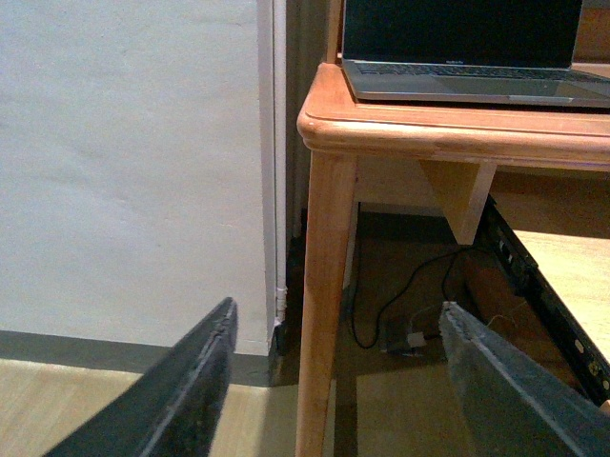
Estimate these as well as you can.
(1) If I'm looking through this camera, how far away is the point at [127, 126]?
1. 60.5 cm
2. 132.0 cm
Solution: 1.
(2) Compared with the point at [497, 121], is the point at [42, 438] farther from the camera?
1. No
2. Yes
Solution: 2.
(3) How far from the camera would you say the point at [75, 285] is?
1. 80.4 cm
2. 38.0 cm
3. 361.1 cm
4. 170.4 cm
Solution: 1.
(4) Taking 20 cm as the threshold, is the point at [471, 378] beyond it from the camera?
1. Yes
2. No
Solution: 2.
(5) How far apart are the point at [42, 438] and the point at [497, 121] in real space, point to point?
1. 44.8 cm
2. 158.7 cm
3. 104.1 cm
4. 68.3 cm
Solution: 3.
(6) Taking 50 cm as the threshold, is the point at [83, 292] beyond it from the camera?
1. No
2. Yes
Solution: 2.
